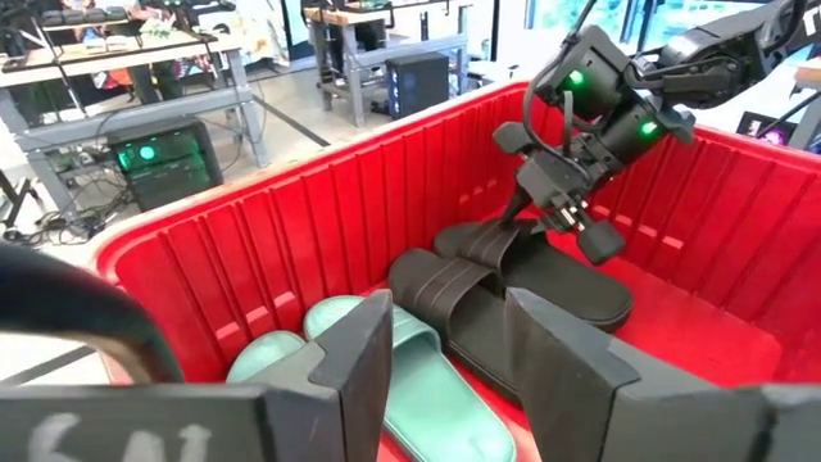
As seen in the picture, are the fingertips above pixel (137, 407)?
yes

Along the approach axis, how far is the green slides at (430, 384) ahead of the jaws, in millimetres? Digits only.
235

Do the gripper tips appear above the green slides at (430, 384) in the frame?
yes

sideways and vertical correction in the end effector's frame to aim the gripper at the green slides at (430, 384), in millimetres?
5 to the right and 220 down

